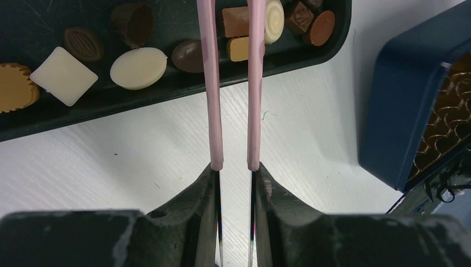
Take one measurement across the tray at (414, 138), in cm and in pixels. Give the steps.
True size ≈ 19.4 cm
Edge pixels: (415, 26), (415, 185)
Size in the image = 185 - 26 = 159 px
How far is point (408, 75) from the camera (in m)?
0.22
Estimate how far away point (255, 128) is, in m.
0.11
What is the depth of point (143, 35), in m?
0.17
